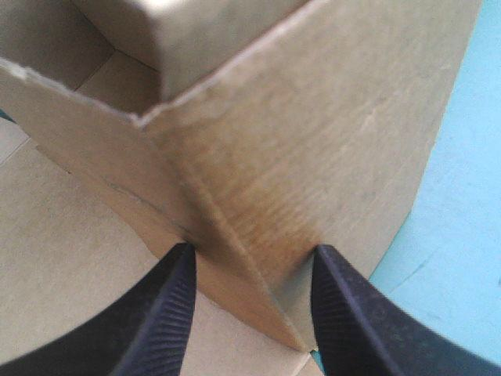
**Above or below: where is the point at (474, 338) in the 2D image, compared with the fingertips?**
below

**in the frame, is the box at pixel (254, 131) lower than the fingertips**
no

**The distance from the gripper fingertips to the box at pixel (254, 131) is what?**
approximately 66 millimetres

